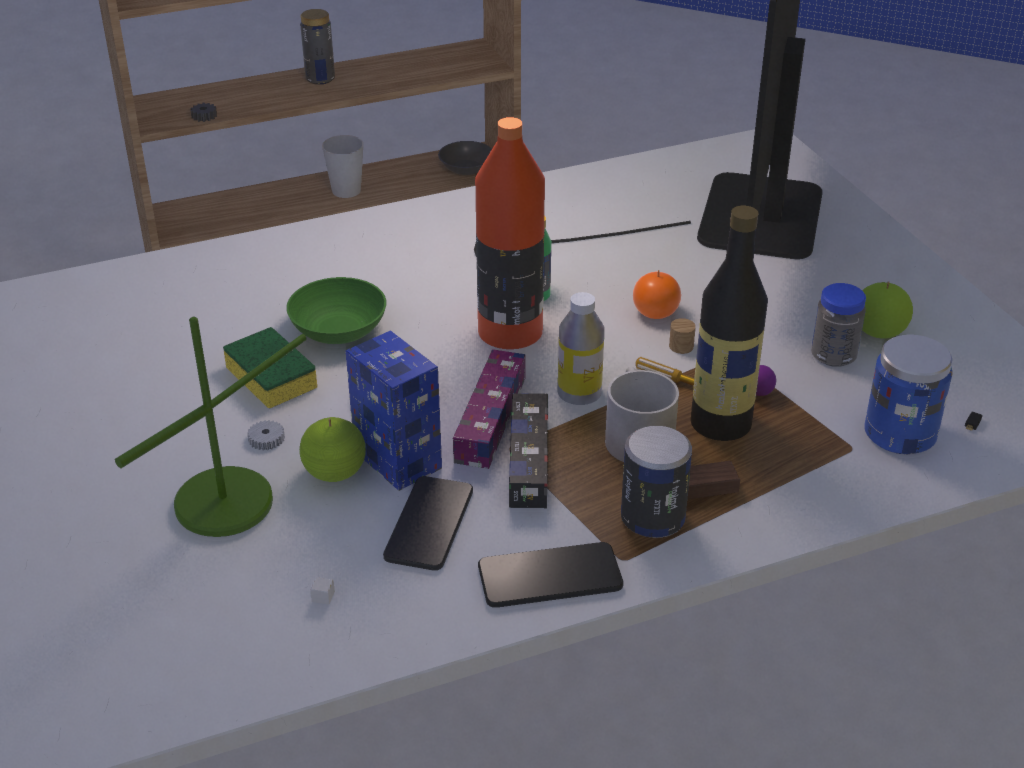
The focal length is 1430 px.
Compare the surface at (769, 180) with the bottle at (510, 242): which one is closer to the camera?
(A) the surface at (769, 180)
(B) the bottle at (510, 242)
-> B
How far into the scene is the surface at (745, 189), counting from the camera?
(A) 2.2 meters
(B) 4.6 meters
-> A
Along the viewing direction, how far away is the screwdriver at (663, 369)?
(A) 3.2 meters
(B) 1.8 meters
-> B
